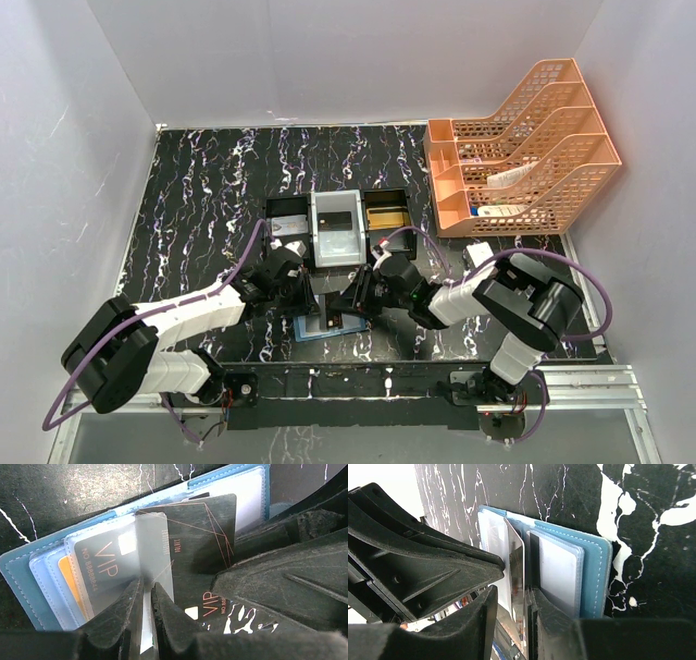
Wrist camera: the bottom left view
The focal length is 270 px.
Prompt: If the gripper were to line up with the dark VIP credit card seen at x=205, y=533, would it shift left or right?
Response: right

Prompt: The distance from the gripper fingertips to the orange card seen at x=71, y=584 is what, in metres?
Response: I'd put it at 0.041 m.

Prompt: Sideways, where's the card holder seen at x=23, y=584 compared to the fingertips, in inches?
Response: About 2.2 in left.

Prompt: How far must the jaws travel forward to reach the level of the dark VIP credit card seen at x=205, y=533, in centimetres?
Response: Close to 2.2 cm.

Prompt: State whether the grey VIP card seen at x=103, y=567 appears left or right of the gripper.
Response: Left, judging by the image.

